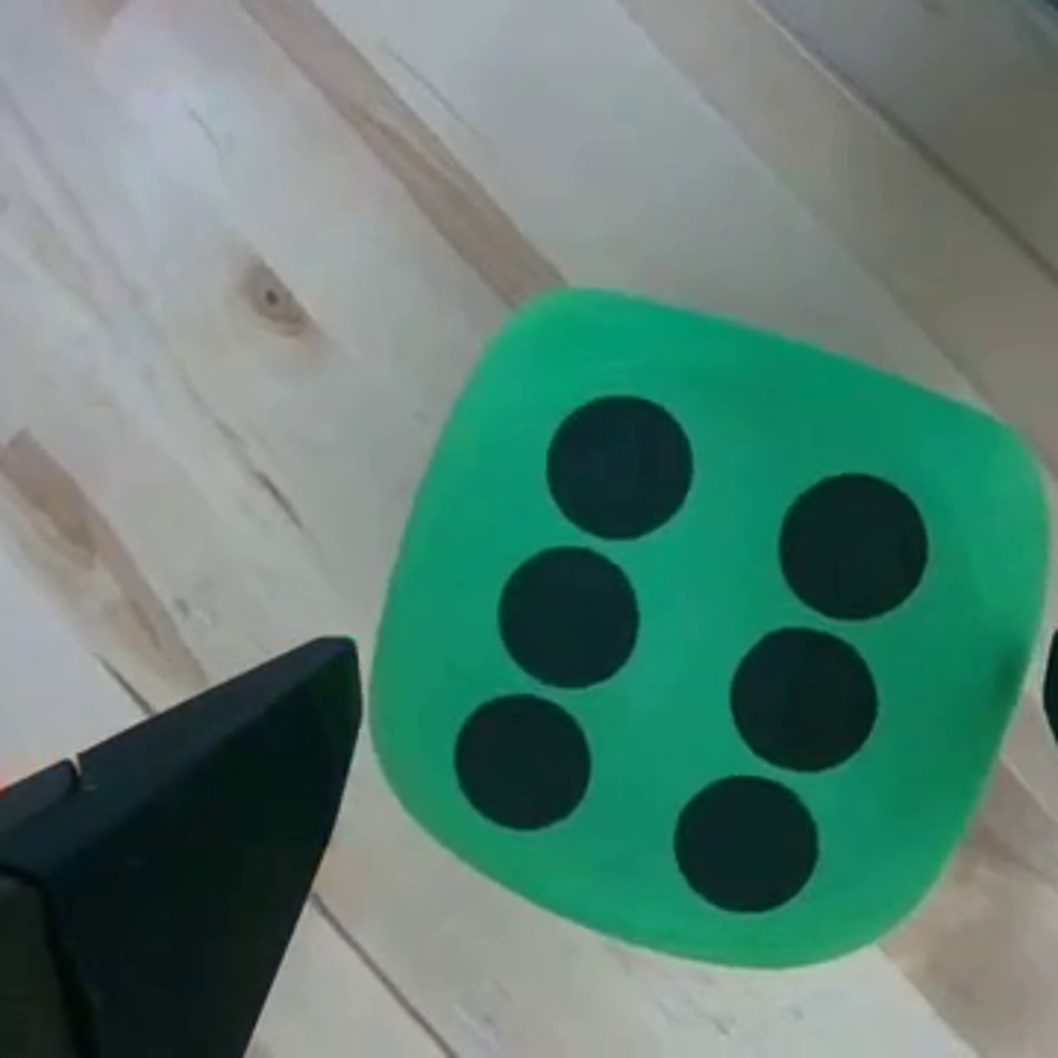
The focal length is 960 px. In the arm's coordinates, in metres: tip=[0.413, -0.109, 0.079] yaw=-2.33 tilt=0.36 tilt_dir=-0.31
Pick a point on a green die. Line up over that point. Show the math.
Green die: pixel (700, 636)
Spot straight below the gripper: (727, 683)
Gap right in the picture ~ -0.003 m
Gap up in the picture ~ 0.006 m
Picture right, in the arm's axes = (cos(yaw), sin(yaw)) = (cos(-2.33), sin(-2.33)) = (-0.688, -0.725)
Picture up, in the arm's axes = (-sin(yaw), cos(yaw)) = (0.725, -0.688)
Move = gap right * picture right + gap up * picture up = -0.003 * (-0.688, -0.725) + 0.006 * (0.725, -0.688) = (0.006, -0.002) m
Target = tip + move = (0.413, -0.109) + (0.006, -0.002) = (0.419, -0.111) m
Distance to move = sqrt(0.006**2 + (-0.002)**2) = 0.006 m
Lined up before the move (within 0.02 m)? 0.006 < 0.02, so yes
